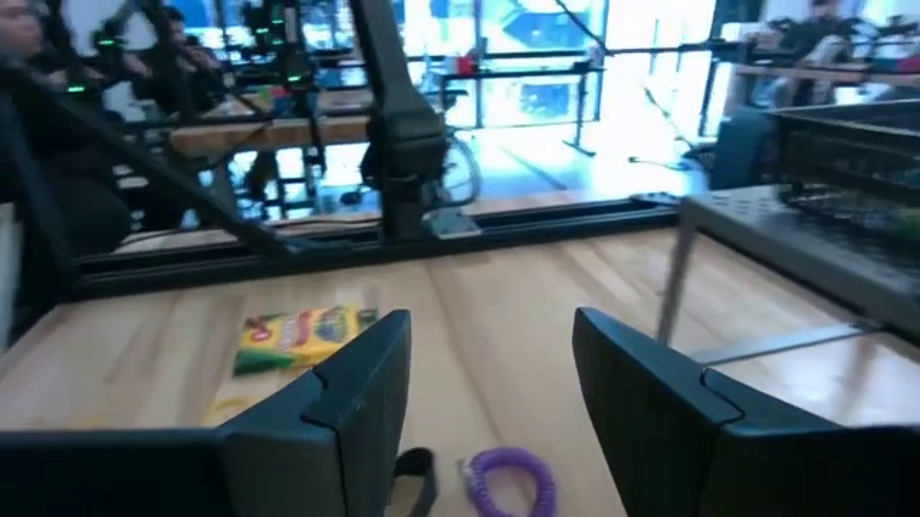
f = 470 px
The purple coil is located 7.5 inches from the end effector's fingertips.
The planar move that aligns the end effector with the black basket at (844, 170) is 7.0 inches to the right and 0.6 inches up.
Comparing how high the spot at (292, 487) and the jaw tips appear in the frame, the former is lower.
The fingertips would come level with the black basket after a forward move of 5.2 inches.
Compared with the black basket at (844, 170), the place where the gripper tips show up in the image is lower.
